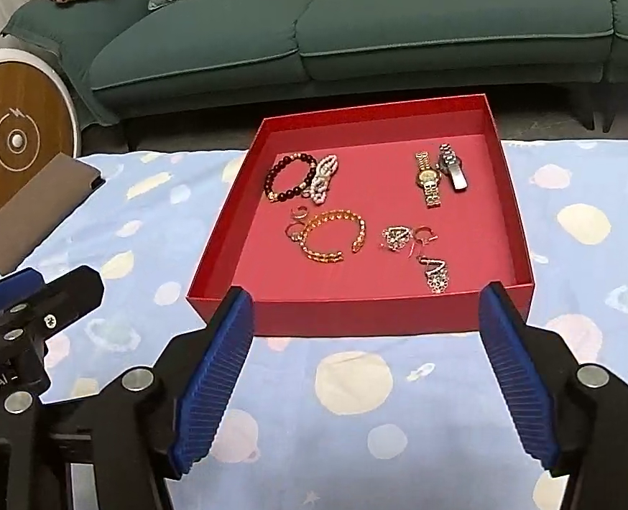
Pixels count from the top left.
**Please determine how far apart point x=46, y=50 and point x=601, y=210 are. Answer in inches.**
Roughly 57.2 inches.

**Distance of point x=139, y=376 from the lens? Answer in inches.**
Roughly 3.3 inches.

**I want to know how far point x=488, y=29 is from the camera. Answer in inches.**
Roughly 29.5 inches.

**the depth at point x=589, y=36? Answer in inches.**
Roughly 27.1 inches.

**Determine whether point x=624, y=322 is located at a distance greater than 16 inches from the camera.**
No.

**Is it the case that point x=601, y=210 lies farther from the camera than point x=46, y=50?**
No.

